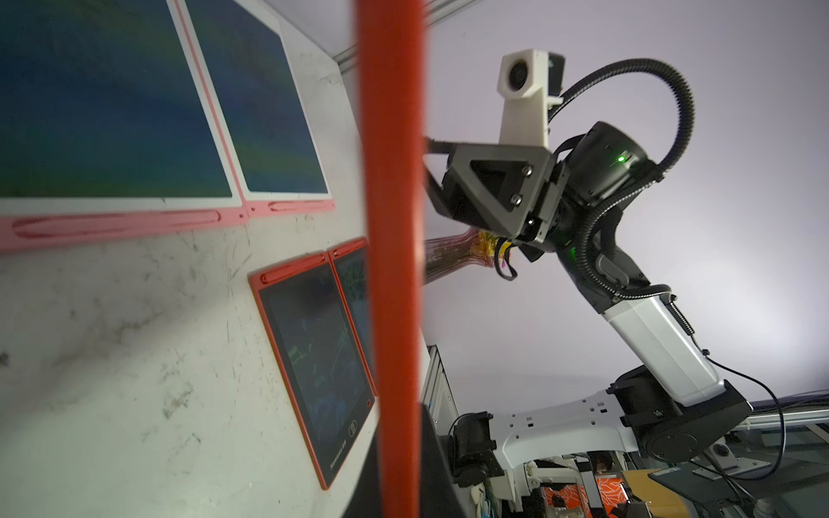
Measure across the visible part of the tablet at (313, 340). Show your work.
Actual span ≈ 22.5 cm
Opposite edges: (287, 263), (350, 448)
Span in pixels = sqrt((350 - 287)^2 + (448 - 263)^2) = 195 px
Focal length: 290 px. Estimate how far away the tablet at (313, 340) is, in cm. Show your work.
Depth = focal length * actual span / span in pixels = 290 * 22.5 / 195 = 33.5 cm
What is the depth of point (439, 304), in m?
0.804
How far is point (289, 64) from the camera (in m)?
0.454
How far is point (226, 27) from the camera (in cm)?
33.8
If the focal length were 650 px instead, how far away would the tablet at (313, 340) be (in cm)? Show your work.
Depth = focal length * actual span / span in pixels = 650 * 22.5 / 195 = 75.0 cm
